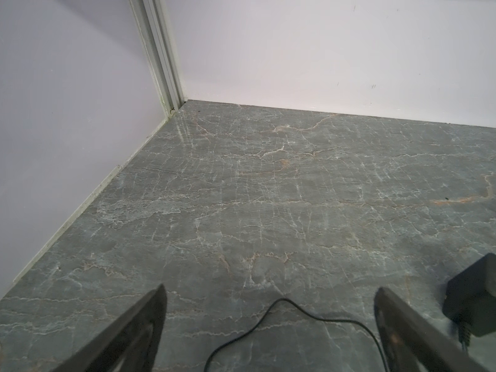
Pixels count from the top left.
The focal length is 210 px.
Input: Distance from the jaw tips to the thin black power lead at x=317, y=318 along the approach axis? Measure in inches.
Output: 1.6 inches
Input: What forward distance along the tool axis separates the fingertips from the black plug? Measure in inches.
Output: 1.1 inches
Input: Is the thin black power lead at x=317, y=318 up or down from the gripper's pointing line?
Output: down
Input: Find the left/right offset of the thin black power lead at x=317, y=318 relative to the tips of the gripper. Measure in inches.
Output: right 1.7 inches
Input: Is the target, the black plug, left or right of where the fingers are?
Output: right
